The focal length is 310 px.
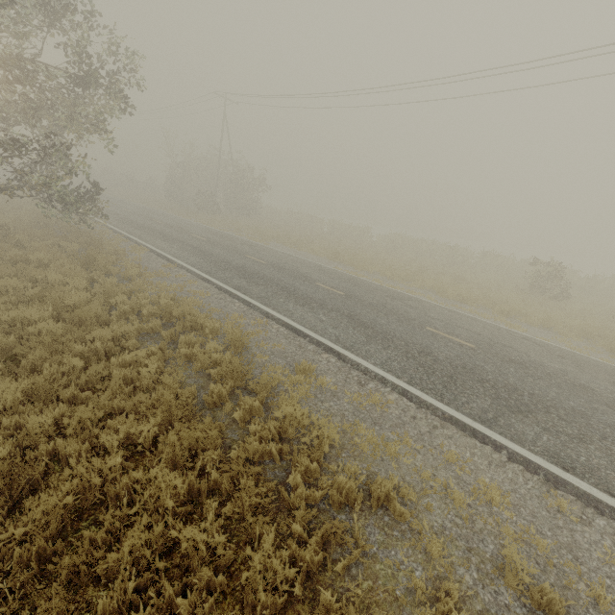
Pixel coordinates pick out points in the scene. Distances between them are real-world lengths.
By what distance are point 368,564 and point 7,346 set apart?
7.67 meters

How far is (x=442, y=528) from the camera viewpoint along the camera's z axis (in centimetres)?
401

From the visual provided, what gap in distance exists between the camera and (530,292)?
59.8 ft

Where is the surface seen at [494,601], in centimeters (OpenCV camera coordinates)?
(203, 318, 334)

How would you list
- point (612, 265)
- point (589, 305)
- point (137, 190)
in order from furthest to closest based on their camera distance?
point (612, 265)
point (137, 190)
point (589, 305)

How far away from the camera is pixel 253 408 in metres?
5.39

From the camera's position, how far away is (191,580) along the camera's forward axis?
309cm

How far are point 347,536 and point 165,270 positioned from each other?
39.4 feet

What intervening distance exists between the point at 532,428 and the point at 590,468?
95 centimetres

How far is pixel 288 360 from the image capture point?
7.41 metres

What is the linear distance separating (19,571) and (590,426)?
9.04m

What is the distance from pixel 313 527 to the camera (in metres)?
3.87

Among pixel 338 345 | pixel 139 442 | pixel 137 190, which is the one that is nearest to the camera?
pixel 139 442

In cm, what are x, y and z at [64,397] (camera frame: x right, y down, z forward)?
(-405, 150, 513)

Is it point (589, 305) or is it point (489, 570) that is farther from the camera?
point (589, 305)

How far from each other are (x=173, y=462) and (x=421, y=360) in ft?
19.8

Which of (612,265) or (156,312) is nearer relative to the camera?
(156,312)

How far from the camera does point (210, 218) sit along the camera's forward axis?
29.0 meters

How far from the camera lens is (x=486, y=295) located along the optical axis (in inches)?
652

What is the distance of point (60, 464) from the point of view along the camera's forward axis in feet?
14.1

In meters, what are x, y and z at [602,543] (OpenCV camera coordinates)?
(3.98, 3.18, 4.14)

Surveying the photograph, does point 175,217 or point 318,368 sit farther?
point 175,217

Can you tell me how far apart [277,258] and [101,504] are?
13.8m
